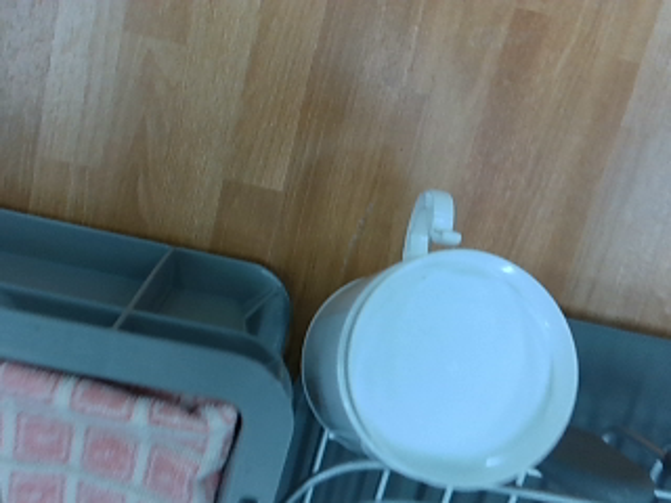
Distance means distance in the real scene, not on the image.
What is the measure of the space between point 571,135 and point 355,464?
18.0cm

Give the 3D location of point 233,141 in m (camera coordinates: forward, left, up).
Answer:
(0.290, 0.051, 0.049)

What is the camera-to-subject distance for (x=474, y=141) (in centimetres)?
30.0

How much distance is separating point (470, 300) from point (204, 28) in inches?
6.84

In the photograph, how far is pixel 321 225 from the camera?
0.30 m

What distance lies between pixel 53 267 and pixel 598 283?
257mm

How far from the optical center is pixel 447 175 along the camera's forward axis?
30.3 centimetres

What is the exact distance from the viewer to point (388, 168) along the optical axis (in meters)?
0.30

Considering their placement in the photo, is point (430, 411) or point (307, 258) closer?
point (430, 411)

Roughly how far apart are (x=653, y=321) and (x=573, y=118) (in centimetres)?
11.5

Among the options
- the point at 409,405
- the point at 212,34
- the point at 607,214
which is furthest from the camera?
the point at 607,214

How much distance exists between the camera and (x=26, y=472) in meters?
0.22

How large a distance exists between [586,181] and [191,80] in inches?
7.45

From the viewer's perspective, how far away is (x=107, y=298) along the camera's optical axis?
256 millimetres

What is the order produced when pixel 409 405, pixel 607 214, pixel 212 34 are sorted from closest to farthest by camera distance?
pixel 409 405 < pixel 212 34 < pixel 607 214

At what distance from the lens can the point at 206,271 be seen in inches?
11.41

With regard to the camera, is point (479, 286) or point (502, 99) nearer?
point (479, 286)

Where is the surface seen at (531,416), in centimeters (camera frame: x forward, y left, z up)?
(18.3, -5.3, -4.7)

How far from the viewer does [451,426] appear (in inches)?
7.08

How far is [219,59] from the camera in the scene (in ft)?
0.92

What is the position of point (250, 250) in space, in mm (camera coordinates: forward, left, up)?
(303, 45, 0)

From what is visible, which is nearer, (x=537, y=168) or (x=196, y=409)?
(x=196, y=409)

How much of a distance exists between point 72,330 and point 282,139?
0.14 m
